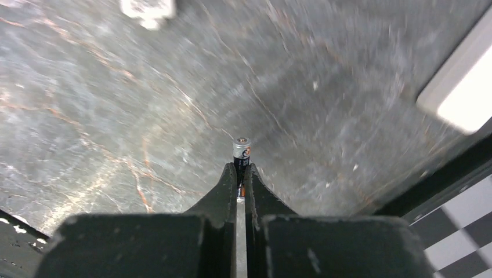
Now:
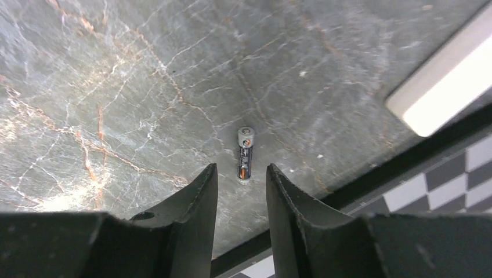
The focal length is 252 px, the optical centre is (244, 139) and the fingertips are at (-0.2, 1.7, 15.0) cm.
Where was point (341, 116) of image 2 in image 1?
[368, 122]
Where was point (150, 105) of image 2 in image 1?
[182, 132]
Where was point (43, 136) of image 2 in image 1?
[105, 167]
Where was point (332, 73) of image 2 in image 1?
[346, 81]
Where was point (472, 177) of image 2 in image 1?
out of view
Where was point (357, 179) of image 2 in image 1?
[408, 190]
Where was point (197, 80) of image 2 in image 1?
[218, 105]
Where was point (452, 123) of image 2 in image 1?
out of view
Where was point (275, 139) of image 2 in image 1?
[302, 153]
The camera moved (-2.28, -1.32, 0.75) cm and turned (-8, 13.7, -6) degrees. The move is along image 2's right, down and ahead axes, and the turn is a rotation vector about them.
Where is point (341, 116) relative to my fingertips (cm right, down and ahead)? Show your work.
In image 1: (368, 122)
Lens distortion: small
With the camera's turn undone = (368, 122) rotated by (8, -13.7, 6) degrees = (304, 98)
Parallax in x = 304 − 341 = -37 px
Pixels from centre = 304 − 244 = 60 px
Depth = (focal length × move right − pixels from centre × move ahead) ÷ parallax = (252 × (-2.28) − 60 × 0.75) ÷ (-37) = (-574.56 − 45) ÷ (-37) = -619.56 ÷ (-37) = 16.7 cm
Right of the camera = (x − centre x) × depth ÷ focal length = (341 − 244) × 16.7 ÷ 252 = 6.4 cm
Down from the camera = (y − centre y) × depth ÷ focal length = (116 − 139) × 16.7 ÷ 252 = -1.5 cm
Offset = (right, down, depth) − fingertips = (6.4, -1.5, 16.7) − (-0.2, 1.7, 15.0) = (6.6, -3.2, 1.7) cm
Is that point where the fingertips would close? no
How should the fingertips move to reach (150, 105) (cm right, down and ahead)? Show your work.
In image 1: (182, 132)
Lens distortion: small
With the camera's turn undone = (182, 132) rotated by (8, -13.7, 6) degrees = (114, 83)
Parallax in x = 114 − 150 = -36 px
Pixels from centre = 114 − 244 = -130 px
Depth = (focal length × move right − pixels from centre × move ahead) ÷ parallax = (252 × (-2.28) − (-130) × 0.75) ÷ (-36) = (-574.56 − (-97.5)) ÷ (-36) = -477.06 ÷ (-36) = 13.3 cm
Right of the camera = (x − centre x) × depth ÷ focal length = (150 − 244) × 13.3 ÷ 252 = -5.0 cm
Down from the camera = (y − centre y) × depth ÷ focal length = (105 − 139) × 13.3 ÷ 252 = -1.8 cm
Offset = (right, down, depth) − fingertips = (-5.0, -1.8, 13.3) − (-0.2, 1.7, 15.0) = (-4.8, -3.5, -1.7) cm
Is that point where the fingertips would close? no
